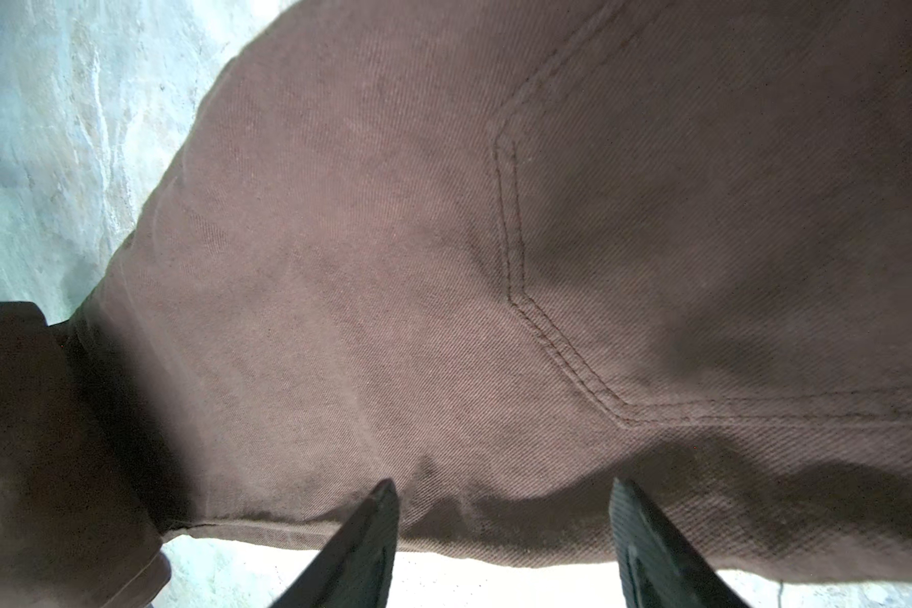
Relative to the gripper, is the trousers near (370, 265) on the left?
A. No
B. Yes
B
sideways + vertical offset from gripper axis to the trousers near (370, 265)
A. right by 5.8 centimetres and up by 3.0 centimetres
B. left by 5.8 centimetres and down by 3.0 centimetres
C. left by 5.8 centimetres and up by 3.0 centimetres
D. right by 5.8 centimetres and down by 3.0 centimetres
C
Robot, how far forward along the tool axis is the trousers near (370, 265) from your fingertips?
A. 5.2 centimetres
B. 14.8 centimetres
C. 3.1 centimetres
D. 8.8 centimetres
D
